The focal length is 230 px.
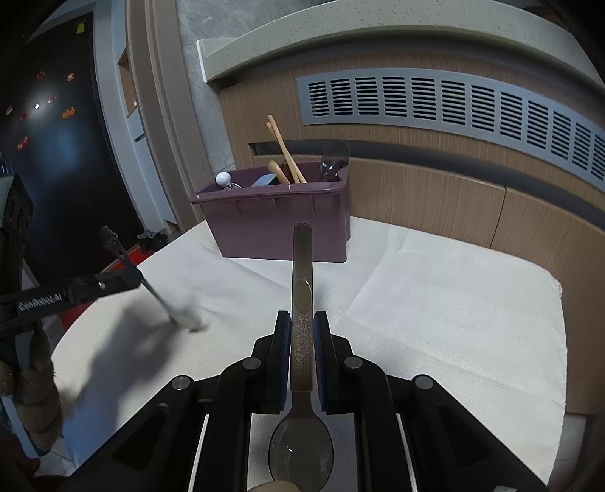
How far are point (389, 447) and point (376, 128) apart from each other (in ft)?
1.054

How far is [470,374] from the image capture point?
0.141 metres

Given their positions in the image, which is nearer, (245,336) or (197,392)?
(197,392)

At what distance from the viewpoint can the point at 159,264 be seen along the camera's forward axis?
332 mm

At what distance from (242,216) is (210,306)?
0.113 m

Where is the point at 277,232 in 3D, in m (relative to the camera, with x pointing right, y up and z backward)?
(-0.028, 0.030, -0.271)

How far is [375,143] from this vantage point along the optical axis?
28.2cm

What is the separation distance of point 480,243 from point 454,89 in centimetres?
20.8

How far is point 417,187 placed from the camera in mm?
279

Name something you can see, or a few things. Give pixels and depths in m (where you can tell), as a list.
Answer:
- vent [454, 102]: 0.180 m
- white cloth [435, 295]: 0.215 m
- clear utensil [333, 161]
- purple bin [280, 227]: 0.266 m
- dark spoon [301, 273]: 0.132 m

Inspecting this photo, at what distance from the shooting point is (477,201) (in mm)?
234

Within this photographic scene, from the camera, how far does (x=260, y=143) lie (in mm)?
406

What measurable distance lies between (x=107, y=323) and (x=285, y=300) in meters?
0.267

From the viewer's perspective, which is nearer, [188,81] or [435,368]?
[435,368]

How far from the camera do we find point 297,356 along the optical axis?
103mm

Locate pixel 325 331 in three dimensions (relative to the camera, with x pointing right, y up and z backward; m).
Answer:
(0.011, -0.034, -0.103)

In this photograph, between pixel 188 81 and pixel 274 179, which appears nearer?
pixel 274 179

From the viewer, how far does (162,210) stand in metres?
1.497
